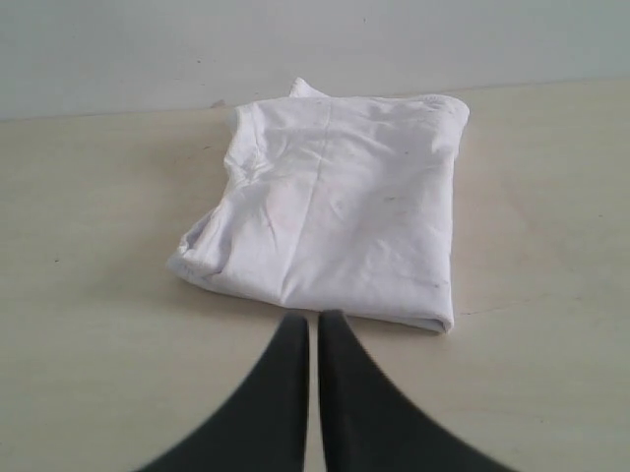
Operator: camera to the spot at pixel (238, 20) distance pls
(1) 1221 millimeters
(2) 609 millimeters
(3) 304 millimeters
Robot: 2
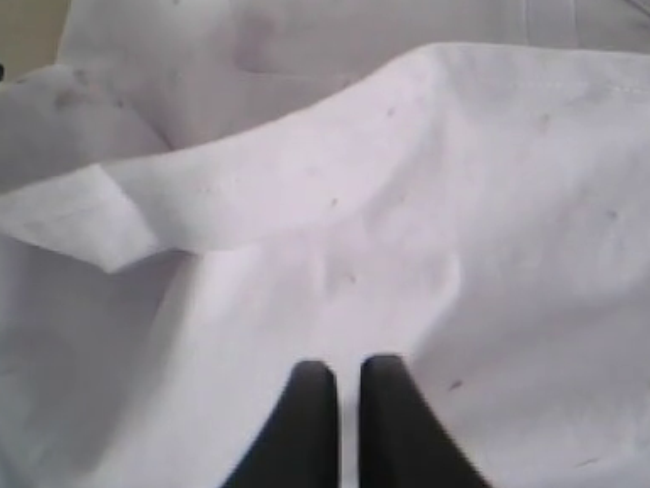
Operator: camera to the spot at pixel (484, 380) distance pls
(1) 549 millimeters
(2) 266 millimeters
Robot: 2
